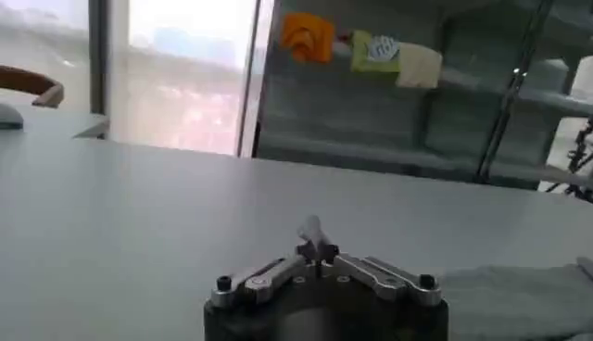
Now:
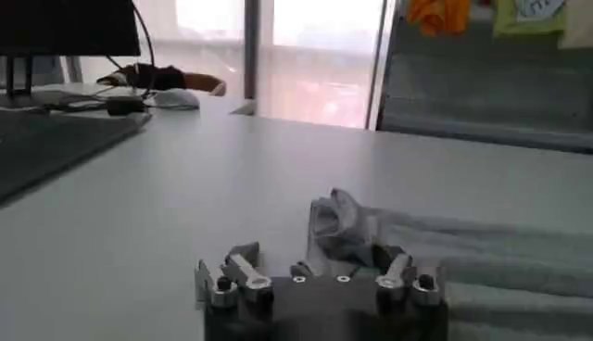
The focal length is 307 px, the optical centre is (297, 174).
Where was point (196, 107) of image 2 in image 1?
[19, 127]
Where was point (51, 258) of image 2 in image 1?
out of view
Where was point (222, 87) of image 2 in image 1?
[58, 91]
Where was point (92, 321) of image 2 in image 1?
out of view
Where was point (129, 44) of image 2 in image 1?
out of view
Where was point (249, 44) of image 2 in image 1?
[97, 39]
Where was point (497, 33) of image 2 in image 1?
[353, 68]
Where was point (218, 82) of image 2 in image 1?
[51, 85]
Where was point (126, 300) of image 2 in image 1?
out of view
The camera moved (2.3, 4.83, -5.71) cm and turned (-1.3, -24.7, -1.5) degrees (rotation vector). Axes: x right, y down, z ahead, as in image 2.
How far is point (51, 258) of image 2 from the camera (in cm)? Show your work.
Same point in image 1: out of view, so can't triangulate
Depth ≈ 20.8 cm
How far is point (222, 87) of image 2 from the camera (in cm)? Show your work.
Same point in image 1: (58, 91)
Lens distortion: small
Corrected for the turn = (58, 91) rotated by (1.3, 24.7, 1.5) degrees = (226, 96)
Shift in y = 96 - 87 = 9 px, too small to triangulate
Depth ≈ 149.6 cm
